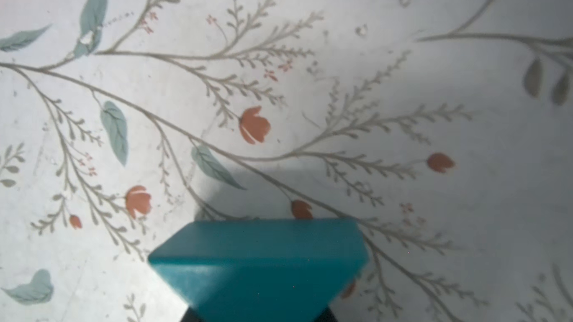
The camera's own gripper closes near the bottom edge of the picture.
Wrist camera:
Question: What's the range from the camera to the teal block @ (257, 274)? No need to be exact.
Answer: 3 inches

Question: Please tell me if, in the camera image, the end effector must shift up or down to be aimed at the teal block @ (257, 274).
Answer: Up

